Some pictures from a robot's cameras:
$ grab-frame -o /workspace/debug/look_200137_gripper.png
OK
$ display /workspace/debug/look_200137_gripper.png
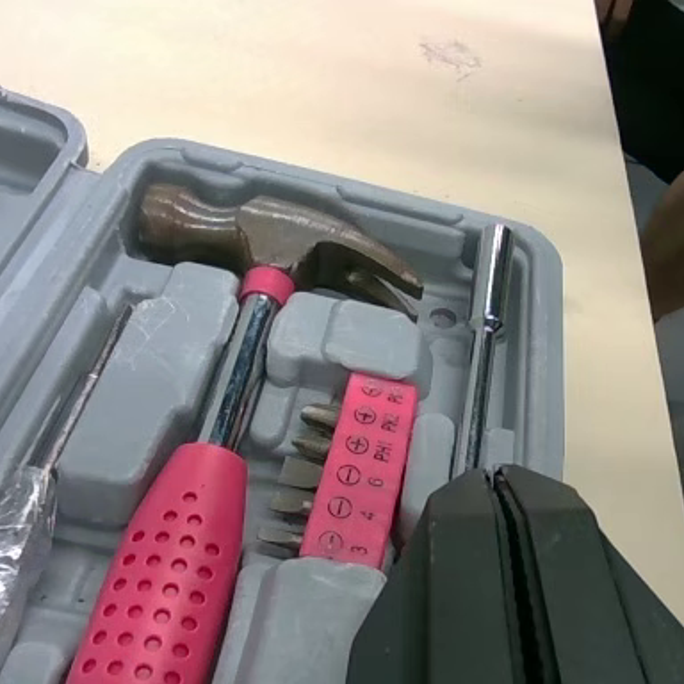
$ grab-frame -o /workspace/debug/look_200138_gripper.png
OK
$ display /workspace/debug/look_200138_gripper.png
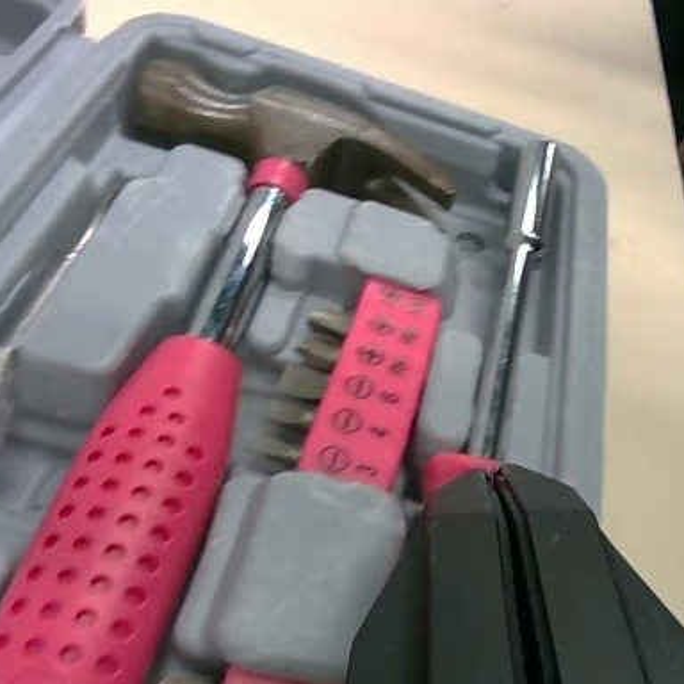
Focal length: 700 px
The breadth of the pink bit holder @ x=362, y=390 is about 0.6 inches.
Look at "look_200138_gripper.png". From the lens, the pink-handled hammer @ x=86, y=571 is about 3.7 inches away.
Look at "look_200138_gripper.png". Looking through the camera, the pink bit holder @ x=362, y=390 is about 4.8 inches away.
